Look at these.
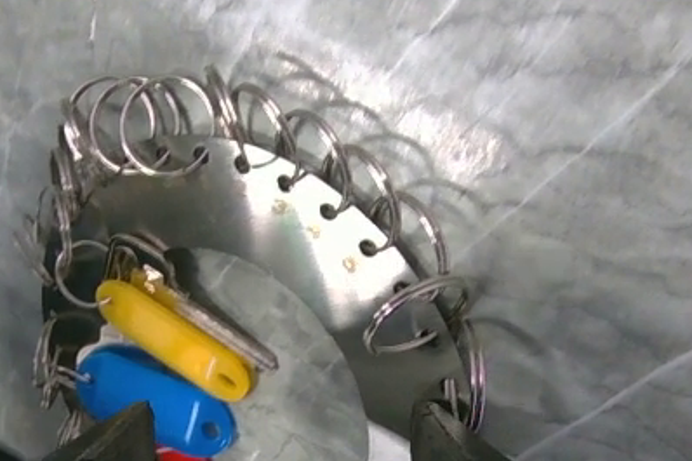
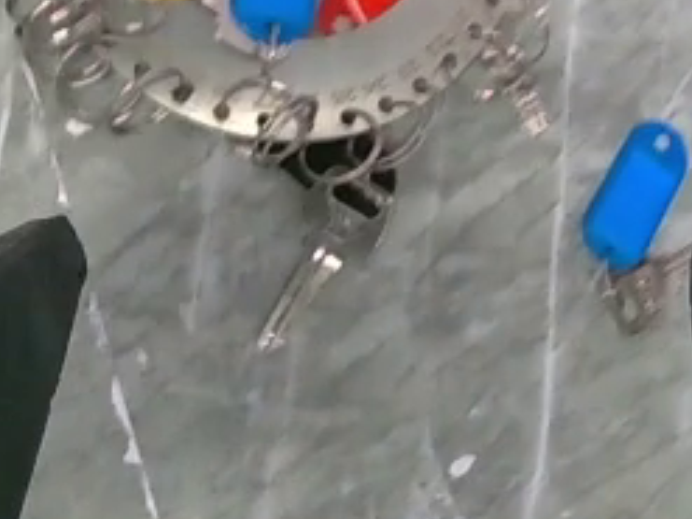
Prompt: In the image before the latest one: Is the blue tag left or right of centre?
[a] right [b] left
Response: [b] left

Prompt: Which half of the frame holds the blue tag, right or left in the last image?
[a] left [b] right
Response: [b] right

